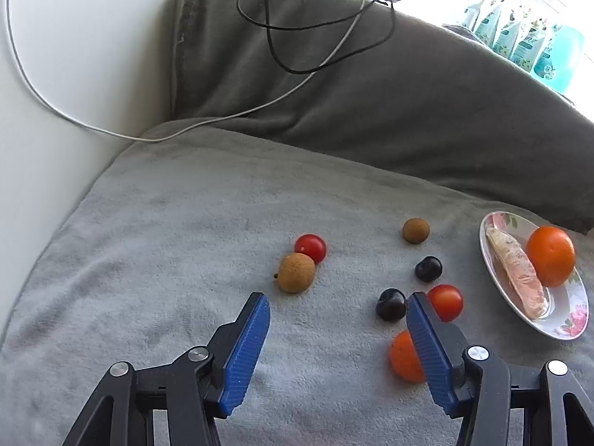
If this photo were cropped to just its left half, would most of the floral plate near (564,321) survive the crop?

no

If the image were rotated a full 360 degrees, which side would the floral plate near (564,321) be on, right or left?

right

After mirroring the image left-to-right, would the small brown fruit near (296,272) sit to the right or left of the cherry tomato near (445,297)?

right

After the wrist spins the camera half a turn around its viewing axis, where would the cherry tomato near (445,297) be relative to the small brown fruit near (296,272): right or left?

left

